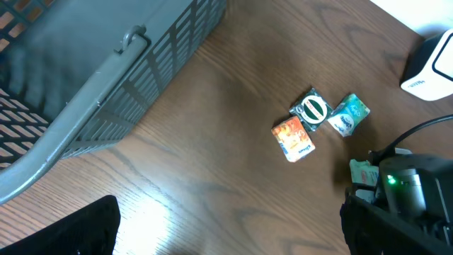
A crop window starts centred on the image; to move it farther from the basket at <118, 76>, should it slide right or left? right
Using clock directions with 12 straight ahead, is the basket at <118, 76> nearer 9 o'clock or 3 o'clock for someone in front of the camera facing it? 3 o'clock
